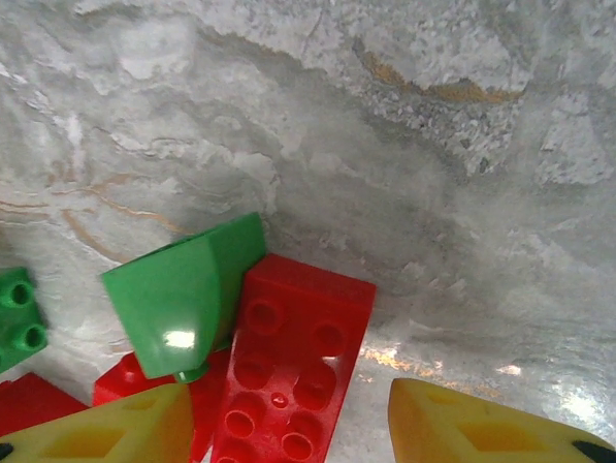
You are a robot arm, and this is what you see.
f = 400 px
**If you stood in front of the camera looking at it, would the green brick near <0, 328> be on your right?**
yes

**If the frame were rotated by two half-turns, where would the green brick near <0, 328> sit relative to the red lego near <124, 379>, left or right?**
left

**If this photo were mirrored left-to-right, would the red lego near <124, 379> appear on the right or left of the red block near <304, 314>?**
right

